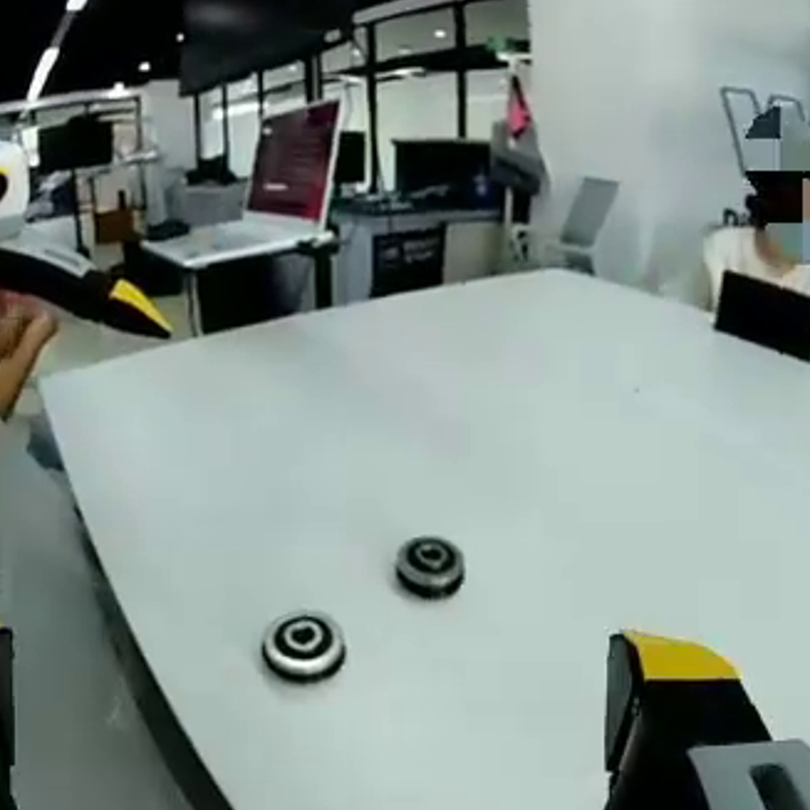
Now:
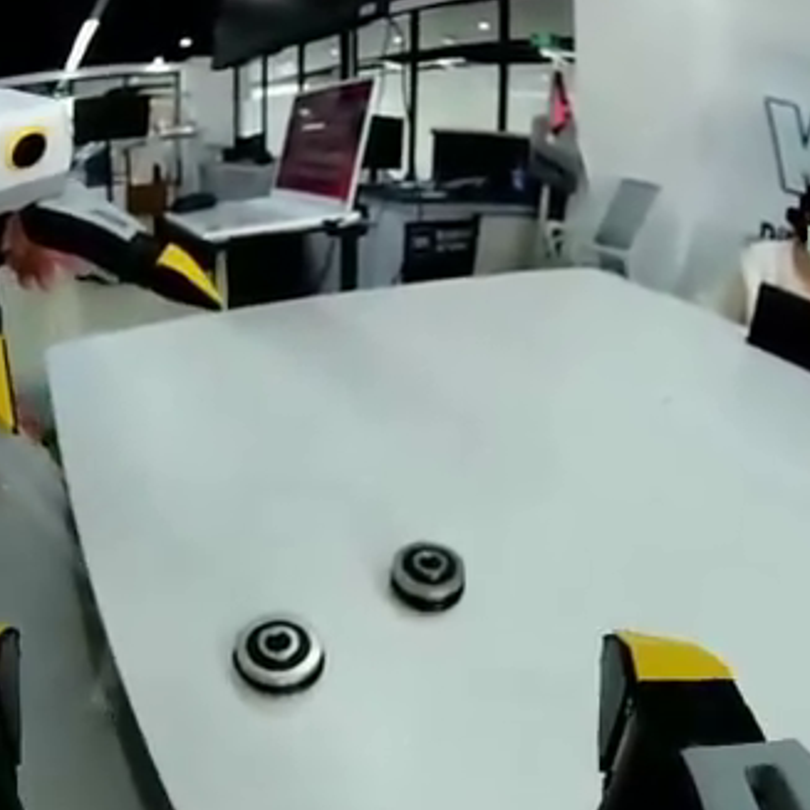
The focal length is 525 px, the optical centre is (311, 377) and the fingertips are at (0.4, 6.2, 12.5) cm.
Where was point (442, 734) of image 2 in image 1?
[458, 709]
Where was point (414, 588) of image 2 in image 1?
[419, 578]
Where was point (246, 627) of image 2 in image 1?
[273, 623]
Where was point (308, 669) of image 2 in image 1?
[331, 658]
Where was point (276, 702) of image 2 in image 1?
[303, 689]
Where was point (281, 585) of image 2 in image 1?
[294, 583]
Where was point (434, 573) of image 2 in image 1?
[436, 563]
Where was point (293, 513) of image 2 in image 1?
[299, 518]
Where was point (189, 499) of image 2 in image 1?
[199, 511]
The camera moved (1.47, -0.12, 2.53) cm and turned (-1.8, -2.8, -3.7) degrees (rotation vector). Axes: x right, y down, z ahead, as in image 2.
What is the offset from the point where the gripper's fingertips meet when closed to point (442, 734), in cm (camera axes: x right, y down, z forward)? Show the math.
Same point in image 1: (458, 709)
Lens distortion: too large to triangulate
Estimated depth: about 19.7 cm
Right of the camera: about 6.1 cm
Down from the camera: about 16.5 cm
From the fingertips = (right, down, depth) - fingertips = (6.1, 16.5, 19.7) - (0.4, 6.2, 12.5) = (5.7, 10.3, 7.2) cm
Between the fingers? no
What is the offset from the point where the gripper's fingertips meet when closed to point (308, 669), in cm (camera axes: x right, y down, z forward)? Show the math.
Same point in image 1: (331, 658)
Lens distortion: large, but it has little effect on this depth
Without the rotation = (331, 658) rotated by (1.8, 2.8, 3.7) degrees = (339, 639)
Parallax in x = 339 - 308 = 31 px
Pixels from centre = 339 - 311 = 28 px
Depth = (focal length * move right - pixels from centre * move ahead) / parallax = (525 * 1.47 - 28 * 2.53) / 31 = (771.75 - 70.84) / 31 = 700.91 / 31 = 22.6 cm
Right of the camera: about -0.1 cm
Down from the camera: about 14.1 cm
From the fingertips = (right, down, depth) - fingertips = (-0.1, 14.1, 22.6) - (0.4, 6.2, 12.5) = (-0.5, 7.9, 10.1) cm
Between the fingers? no
